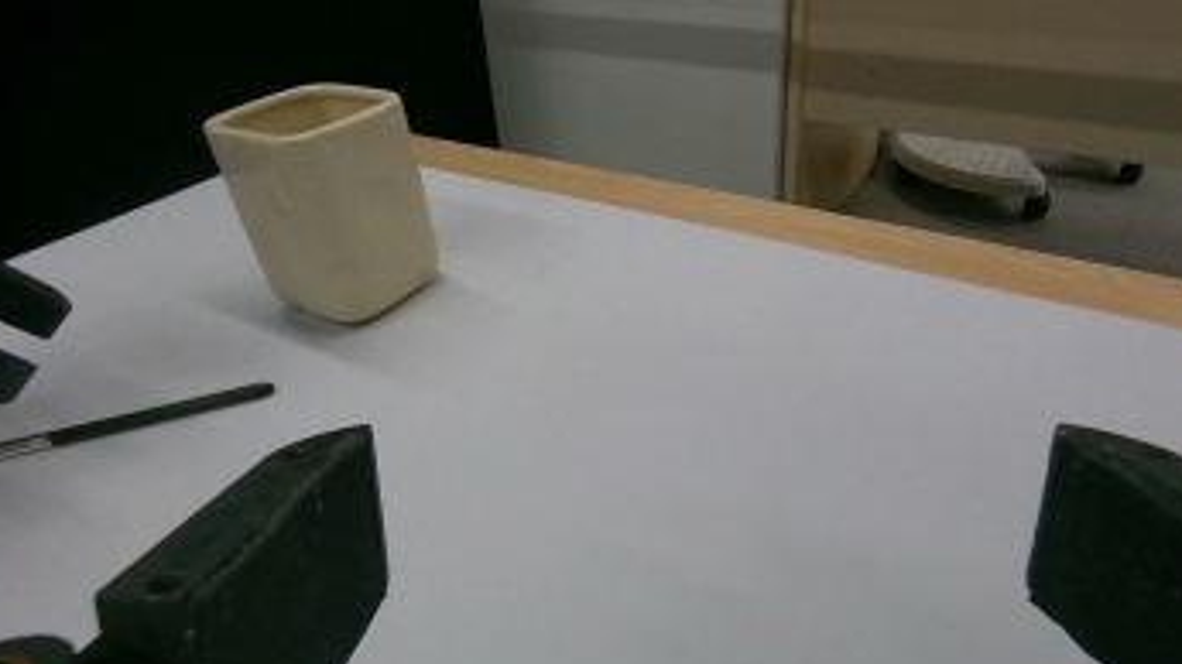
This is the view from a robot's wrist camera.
If the photo were rotated 180 degrees, which side would the cup @ (x=310, y=145) end up on, right or left?
right
Which side edge, right or left, would the cup @ (x=310, y=145) leave the frame through if it took the longest horizontal path out?
right
